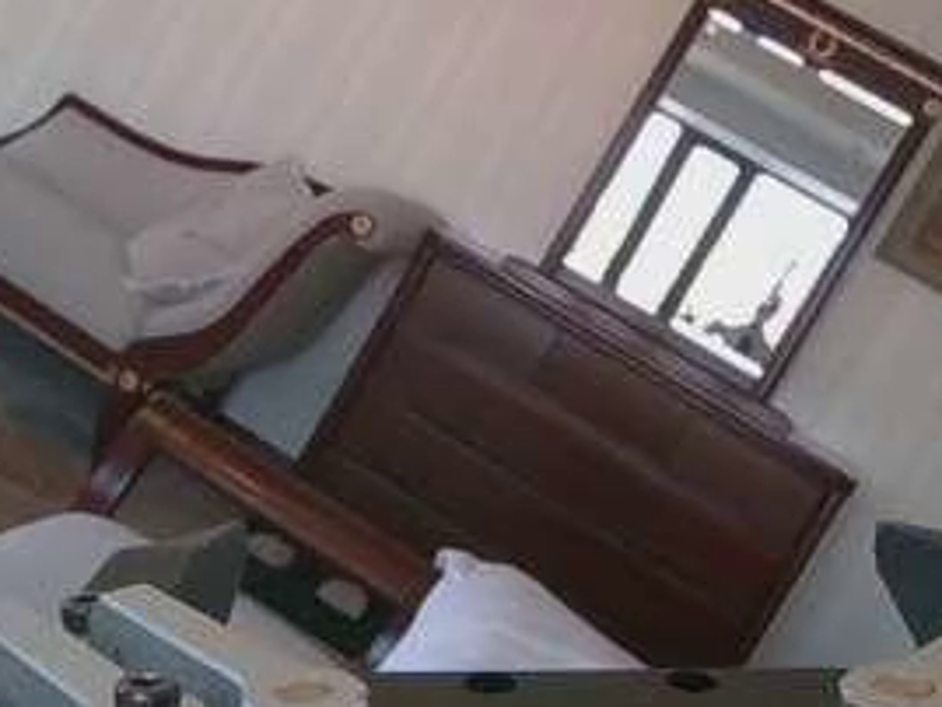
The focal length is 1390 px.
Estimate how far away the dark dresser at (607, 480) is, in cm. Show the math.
Actual size ≈ 112.8 cm
Endpoints: (368, 346), (789, 583)
Size in the image = √((789 - 368)² + (583 - 346)²) = 483 px
Distance = focal length · actual size / size in the image = 1390 · 112.8 / 483 = 324.6 cm
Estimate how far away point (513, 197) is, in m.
3.772
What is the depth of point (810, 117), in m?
3.638
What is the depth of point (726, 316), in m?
3.655
